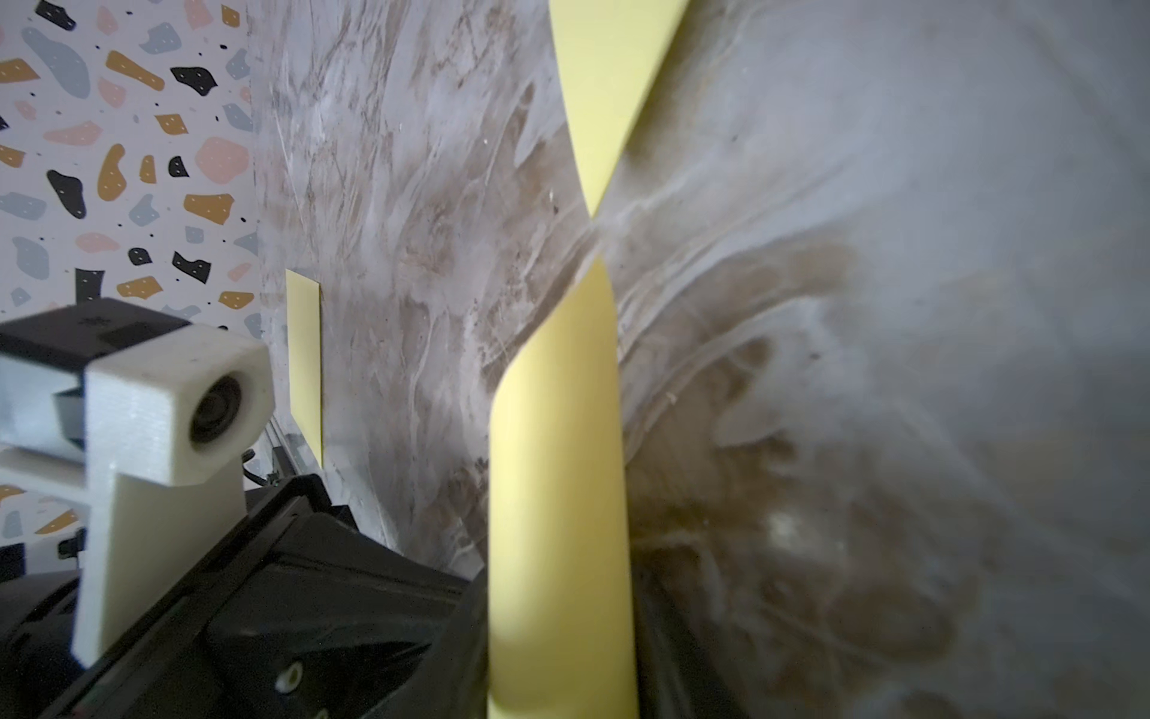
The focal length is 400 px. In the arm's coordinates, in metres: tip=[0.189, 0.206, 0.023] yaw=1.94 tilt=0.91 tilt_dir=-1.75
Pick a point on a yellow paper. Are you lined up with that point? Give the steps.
Yellow paper: pixel (613, 38)
Where the gripper would land if lowered straight down: (608, 565)
Gap right in the image ~ 0.016 m
Gap up in the image ~ 0.108 m
Image right, in the arm's axes = (cos(yaw), sin(yaw)) = (cos(1.94), sin(1.94)) = (-0.361, 0.933)
Image up, in the arm's axes = (-sin(yaw), cos(yaw)) = (-0.933, -0.361)
Move = gap right * image right + gap up * image up = 0.016 * (-0.361, 0.933) + 0.108 * (-0.933, -0.361) = (-0.107, -0.024) m
New position = tip + move = (0.189, 0.206) + (-0.107, -0.024) = (0.082, 0.182) m
Distance to move = sqrt((-0.107)**2 + (-0.024)**2) = 0.110 m
Lined up (within 0.02 m)? 0.110 >= 0.02, so no
